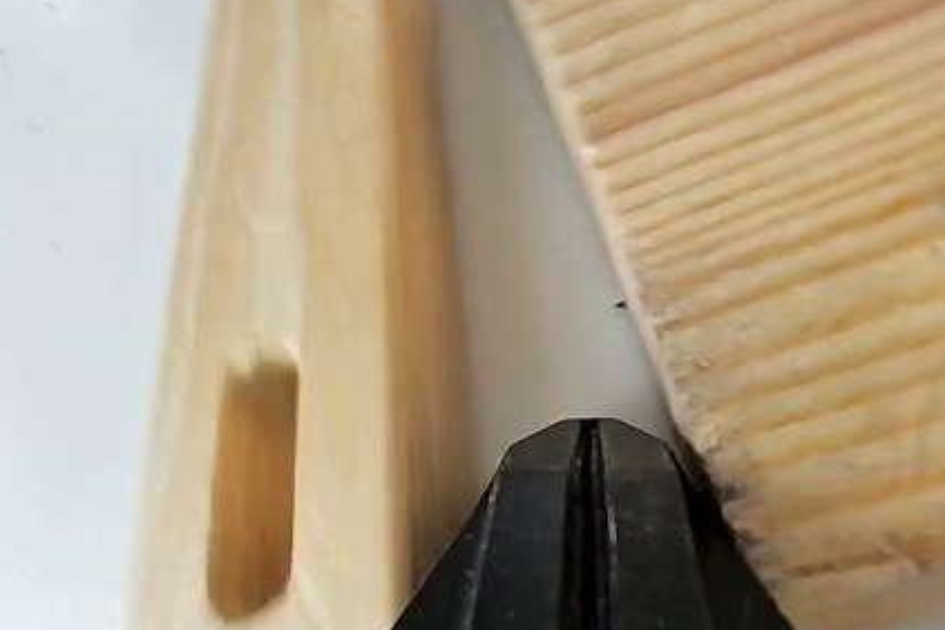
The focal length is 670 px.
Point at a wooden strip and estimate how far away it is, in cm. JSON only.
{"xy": [309, 459], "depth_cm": 8.4}
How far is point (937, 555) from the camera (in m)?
0.070
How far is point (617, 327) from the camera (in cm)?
10.7
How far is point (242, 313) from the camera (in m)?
0.099
